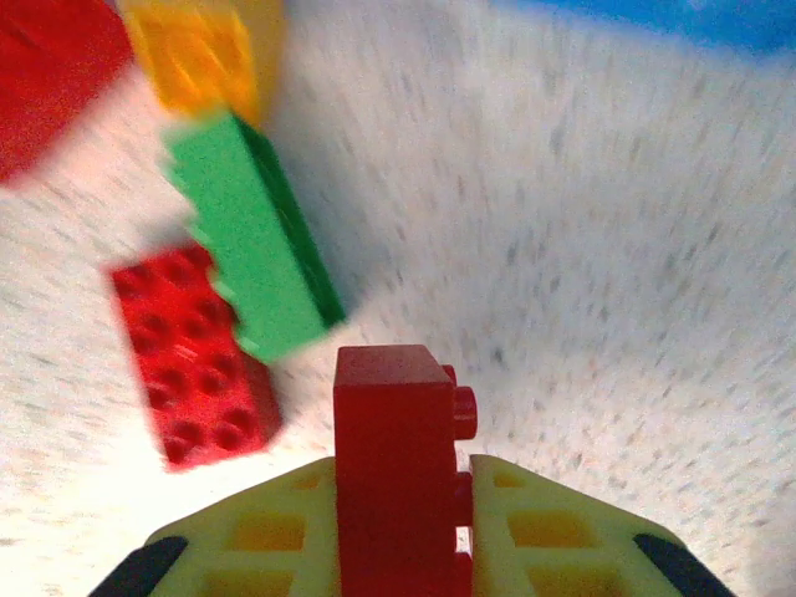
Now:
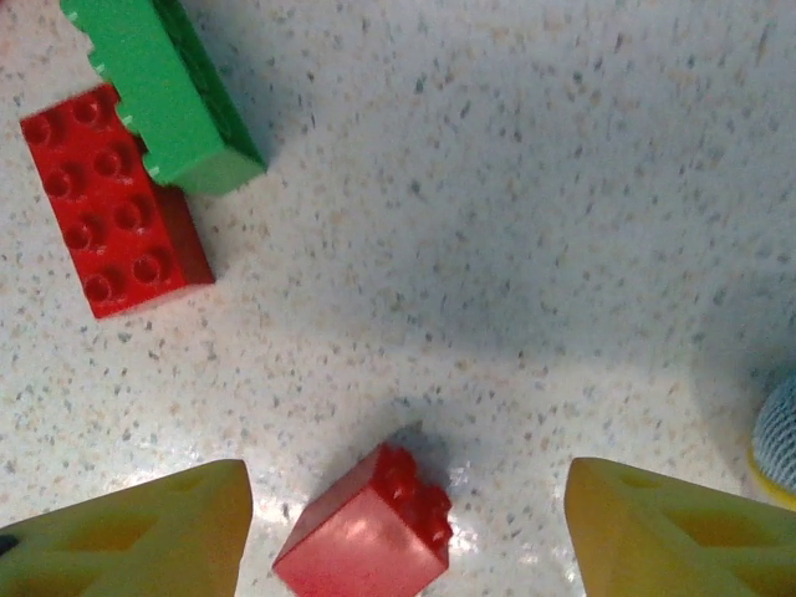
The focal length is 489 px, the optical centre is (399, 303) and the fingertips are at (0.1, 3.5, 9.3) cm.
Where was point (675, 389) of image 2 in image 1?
[735, 569]
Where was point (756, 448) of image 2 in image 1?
out of view
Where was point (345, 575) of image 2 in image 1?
out of view
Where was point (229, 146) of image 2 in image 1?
[325, 320]
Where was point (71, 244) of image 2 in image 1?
[150, 402]
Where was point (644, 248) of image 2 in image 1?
[716, 434]
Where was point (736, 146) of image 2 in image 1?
out of view
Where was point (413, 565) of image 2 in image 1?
out of view
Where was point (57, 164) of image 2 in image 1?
[142, 319]
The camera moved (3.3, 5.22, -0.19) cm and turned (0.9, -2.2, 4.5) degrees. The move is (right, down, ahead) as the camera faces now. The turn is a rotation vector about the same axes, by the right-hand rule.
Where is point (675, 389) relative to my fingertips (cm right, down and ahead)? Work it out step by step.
Match in image 1: (735, 569)
Lens distortion: small
Without the rotation = (735, 569) rotated by (-0.9, 2.2, -4.5) degrees = (788, 558)
Parallax in y = 558 - 389 = 169 px
Pixels from centre = 558 - 303 = 255 px
Depth = (focal length × move down - pixels from centre × move ahead) / parallax = (489 × 5.22 - 255 × (-0.19)) / 169 = (2552.58 - (-48.45)) / 169 = 2601.03 / 169 = 15.4 cm
Right of the camera = (x - centre x) × depth / focal length = (675 - 399) × 15.4 / 489 = 8.7 cm
Down from the camera = (y - centre y) × depth / focal length = (389 - 303) × 15.4 / 489 = 2.7 cm
From the fingertips = (right, down, depth) - fingertips = (8.7, 2.7, 15.4) - (0.1, 3.5, 9.3) = (8.6, -0.8, 6.1) cm
Between the fingers? no
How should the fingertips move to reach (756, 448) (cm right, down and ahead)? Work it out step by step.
Match in image 1: out of view, so can't triangulate
Estimated depth ≈ 13.2 cm
Right of the camera ≈ 9.8 cm
Down from the camera ≈ 4.0 cm
From the fingertips = (right, down, depth) - fingertips = (9.8, 4.0, 13.2) - (0.1, 3.5, 9.3) = (9.7, 0.5, 3.9) cm
Between the fingers? no
